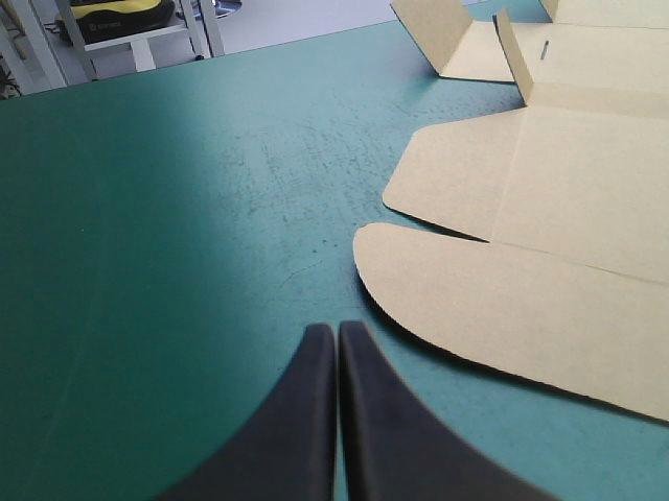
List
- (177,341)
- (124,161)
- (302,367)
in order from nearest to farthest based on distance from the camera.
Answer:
(302,367) < (177,341) < (124,161)

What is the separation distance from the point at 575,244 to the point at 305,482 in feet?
1.155

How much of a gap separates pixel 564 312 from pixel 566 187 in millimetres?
134

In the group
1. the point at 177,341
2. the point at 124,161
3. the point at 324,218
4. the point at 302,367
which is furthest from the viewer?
the point at 124,161

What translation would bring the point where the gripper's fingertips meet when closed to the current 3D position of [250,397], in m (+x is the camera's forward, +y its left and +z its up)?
(0.181, 0.048, -0.069)

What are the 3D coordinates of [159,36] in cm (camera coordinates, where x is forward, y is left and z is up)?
(266.2, 87.2, 96.8)

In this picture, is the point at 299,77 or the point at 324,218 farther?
the point at 299,77

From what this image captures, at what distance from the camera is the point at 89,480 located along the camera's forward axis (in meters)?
0.275

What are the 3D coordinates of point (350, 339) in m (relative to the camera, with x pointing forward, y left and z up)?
(0.105, -0.004, -0.024)

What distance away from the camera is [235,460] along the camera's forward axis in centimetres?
6.7

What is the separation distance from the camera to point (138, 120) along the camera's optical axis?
593mm

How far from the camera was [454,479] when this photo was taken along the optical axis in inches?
2.40

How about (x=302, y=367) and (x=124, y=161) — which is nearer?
(x=302, y=367)

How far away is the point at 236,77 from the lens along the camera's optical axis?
0.655 metres

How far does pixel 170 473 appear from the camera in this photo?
10.74 inches

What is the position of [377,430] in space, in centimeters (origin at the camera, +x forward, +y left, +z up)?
(7.4, -0.7, -2.9)

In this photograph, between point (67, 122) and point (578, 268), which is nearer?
point (578, 268)

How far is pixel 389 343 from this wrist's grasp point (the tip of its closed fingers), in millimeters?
206

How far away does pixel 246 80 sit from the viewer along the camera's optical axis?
2.113ft

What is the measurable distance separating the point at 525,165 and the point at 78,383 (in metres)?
0.375

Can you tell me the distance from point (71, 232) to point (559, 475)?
398 millimetres

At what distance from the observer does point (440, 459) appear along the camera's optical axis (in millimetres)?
66

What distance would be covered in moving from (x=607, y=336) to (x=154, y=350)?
10.96 inches

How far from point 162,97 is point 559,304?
0.508 metres

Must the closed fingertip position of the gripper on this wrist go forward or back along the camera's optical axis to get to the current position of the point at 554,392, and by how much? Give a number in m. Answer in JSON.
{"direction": "forward", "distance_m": 0.163}

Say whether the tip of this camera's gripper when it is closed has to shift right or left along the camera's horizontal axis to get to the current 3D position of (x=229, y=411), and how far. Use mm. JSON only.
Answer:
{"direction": "left", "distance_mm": 59}

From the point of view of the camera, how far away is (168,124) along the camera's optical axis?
0.576 meters
